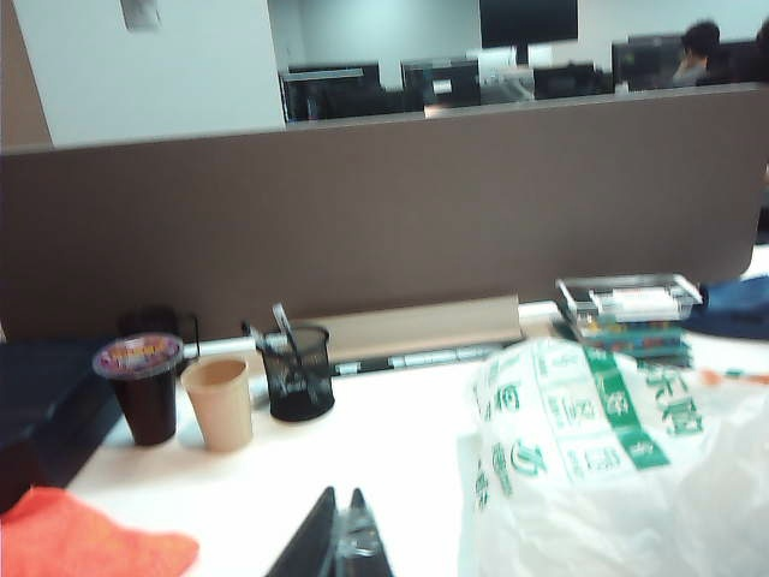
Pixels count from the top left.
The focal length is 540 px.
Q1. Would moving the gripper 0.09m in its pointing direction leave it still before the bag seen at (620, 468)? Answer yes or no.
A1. yes

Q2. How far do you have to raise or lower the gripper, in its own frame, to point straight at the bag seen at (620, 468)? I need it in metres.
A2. 0.203m down

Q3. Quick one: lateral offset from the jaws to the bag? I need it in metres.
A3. 0.158m to the right

